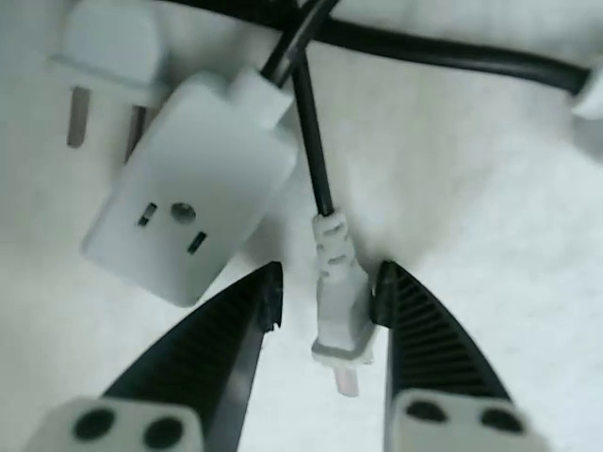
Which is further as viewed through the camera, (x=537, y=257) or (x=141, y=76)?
(x=537, y=257)

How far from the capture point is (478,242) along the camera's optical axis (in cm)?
11.5

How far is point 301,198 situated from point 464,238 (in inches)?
1.78

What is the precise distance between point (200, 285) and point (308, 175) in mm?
39

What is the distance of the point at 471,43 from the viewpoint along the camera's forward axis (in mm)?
94

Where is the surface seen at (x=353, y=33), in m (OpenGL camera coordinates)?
(0.010, 0.042, -0.093)

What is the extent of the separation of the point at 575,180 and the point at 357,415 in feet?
0.324

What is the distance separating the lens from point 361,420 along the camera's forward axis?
0.477ft

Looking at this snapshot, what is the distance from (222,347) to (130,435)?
2.7 centimetres

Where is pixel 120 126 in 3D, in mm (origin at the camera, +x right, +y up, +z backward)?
(-46, 24, -104)

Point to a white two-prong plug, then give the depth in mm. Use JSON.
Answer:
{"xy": [341, 314], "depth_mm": 114}

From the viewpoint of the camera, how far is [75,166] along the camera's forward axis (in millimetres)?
108

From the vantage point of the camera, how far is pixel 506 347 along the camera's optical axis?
0.131 metres

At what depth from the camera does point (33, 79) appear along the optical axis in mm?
98

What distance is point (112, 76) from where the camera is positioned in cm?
9.4

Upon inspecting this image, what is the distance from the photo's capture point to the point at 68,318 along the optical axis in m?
0.127

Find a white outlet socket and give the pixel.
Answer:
(188, 207)

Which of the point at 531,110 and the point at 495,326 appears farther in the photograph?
the point at 495,326

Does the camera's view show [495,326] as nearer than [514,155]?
No
